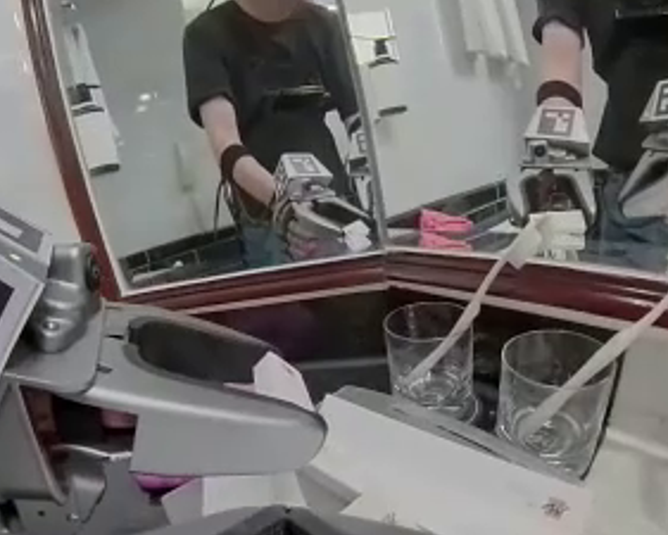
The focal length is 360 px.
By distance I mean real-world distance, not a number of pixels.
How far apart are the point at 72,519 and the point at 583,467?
1.051 ft

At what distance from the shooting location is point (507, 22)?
1.09m

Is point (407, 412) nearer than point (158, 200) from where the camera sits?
Yes

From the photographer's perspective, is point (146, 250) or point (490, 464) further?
point (146, 250)

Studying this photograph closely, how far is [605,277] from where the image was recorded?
0.752ft

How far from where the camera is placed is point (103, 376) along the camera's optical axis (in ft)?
0.34

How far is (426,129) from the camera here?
931mm

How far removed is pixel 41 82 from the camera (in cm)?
36.5

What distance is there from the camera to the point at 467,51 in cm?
105.1

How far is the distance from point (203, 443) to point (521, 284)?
257 millimetres

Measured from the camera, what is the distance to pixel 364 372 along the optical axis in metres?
0.41

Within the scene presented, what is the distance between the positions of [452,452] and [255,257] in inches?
12.08

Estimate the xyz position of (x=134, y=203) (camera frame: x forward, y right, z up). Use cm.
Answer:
(43.6, -26.3, 9.3)

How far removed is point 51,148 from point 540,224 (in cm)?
55.5

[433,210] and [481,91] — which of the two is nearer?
[433,210]

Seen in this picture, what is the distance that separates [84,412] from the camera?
10.4cm

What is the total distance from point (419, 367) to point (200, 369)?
0.632 ft

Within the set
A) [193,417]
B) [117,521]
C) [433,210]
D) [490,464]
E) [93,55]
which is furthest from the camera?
[433,210]

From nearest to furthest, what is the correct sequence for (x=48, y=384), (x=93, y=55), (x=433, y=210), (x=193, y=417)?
(x=48, y=384)
(x=193, y=417)
(x=93, y=55)
(x=433, y=210)

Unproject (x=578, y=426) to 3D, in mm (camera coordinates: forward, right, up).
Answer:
(214, 175, -104)

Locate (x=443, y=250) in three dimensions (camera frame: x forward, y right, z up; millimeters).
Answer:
(338, 103, 17)

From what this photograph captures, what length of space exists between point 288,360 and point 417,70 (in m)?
0.82

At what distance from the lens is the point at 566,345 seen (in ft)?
0.79
